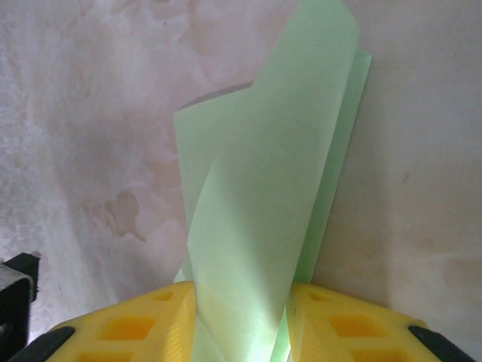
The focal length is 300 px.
need to line up on the paper at (258, 146), how much each way
[cm]
0.4 right, 4.5 up
